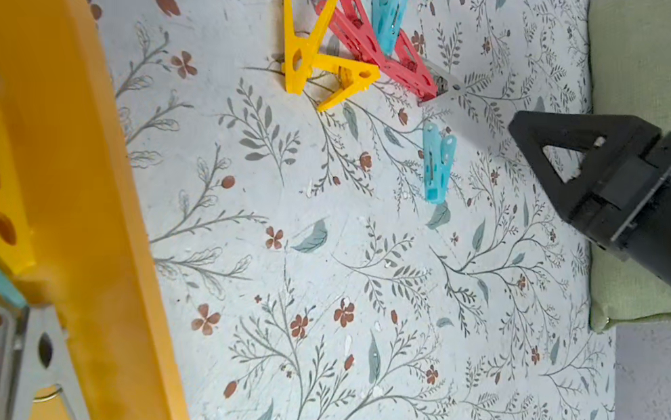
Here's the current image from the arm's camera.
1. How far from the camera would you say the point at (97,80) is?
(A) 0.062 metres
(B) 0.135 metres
B
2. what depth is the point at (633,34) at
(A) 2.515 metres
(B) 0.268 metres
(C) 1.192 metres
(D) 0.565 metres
D
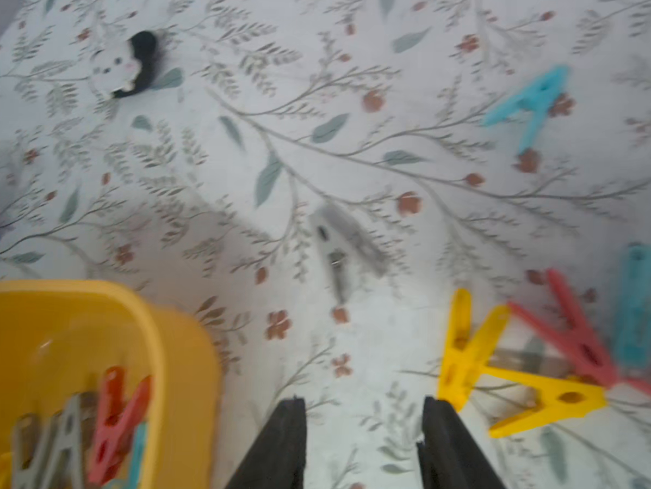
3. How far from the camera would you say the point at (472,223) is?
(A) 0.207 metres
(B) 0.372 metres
A
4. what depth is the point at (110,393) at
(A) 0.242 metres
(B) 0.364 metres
A
